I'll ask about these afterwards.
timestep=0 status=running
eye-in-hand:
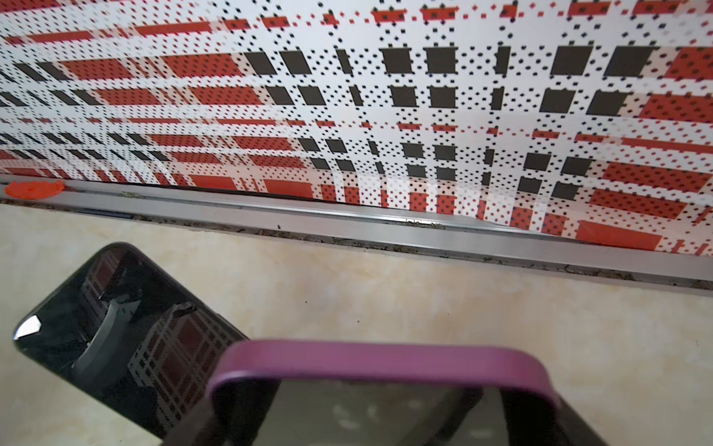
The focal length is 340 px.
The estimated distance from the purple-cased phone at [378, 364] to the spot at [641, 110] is 10.0 inches.
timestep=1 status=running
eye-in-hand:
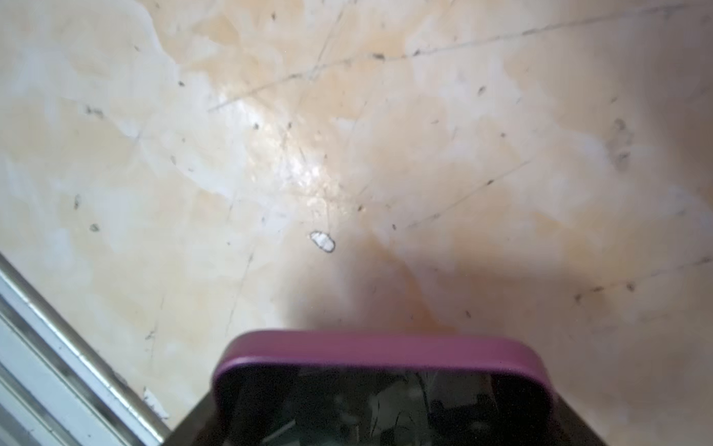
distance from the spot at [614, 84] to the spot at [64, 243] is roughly 7.3 inches
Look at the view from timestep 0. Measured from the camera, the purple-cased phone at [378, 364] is 2.6 inches away.
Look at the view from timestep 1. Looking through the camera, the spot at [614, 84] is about 3.0 inches away.
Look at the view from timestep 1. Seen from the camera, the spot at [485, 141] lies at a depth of 3.4 inches.
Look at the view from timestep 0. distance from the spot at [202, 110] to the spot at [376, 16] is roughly 8.5 inches
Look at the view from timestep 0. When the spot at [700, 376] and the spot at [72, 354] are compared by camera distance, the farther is the spot at [700, 376].
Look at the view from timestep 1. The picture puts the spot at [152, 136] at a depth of 4.5 inches.
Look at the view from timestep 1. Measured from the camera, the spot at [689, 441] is 3.8 inches away.
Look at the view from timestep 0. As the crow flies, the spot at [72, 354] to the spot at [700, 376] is 16.7 inches.
